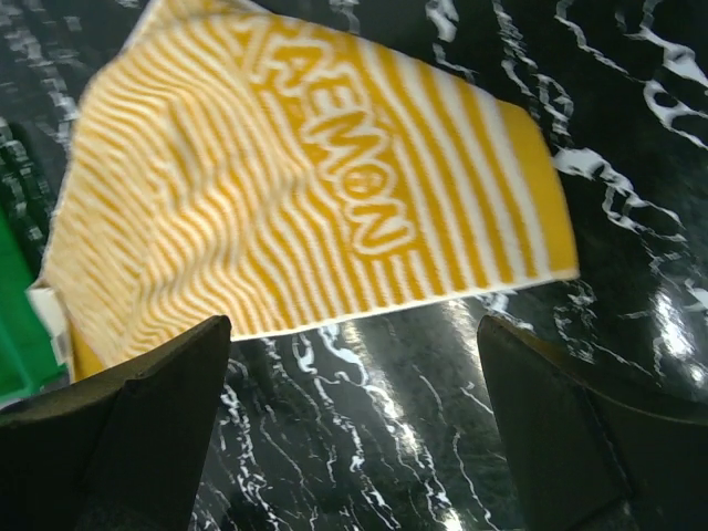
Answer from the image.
In this wrist-cam shot, is the striped towel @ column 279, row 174 on the left or the right side of the fingers?
left
Advance the TCP 9 centimetres along its approach direction: would it remain short of the striped towel? (Y/N)
Y
